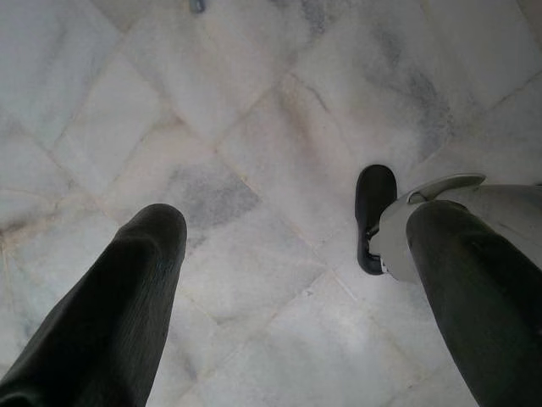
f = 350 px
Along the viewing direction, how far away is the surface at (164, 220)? about 0.089 m
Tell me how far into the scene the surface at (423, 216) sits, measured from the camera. about 0.097 m
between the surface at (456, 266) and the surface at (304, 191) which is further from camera the surface at (304, 191)
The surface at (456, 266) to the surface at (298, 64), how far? about 0.542 m
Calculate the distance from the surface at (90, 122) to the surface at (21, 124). about 0.140 m
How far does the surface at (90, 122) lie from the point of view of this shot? about 0.615 m
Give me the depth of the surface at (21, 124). about 0.635 m
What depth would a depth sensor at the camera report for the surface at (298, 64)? about 0.563 m
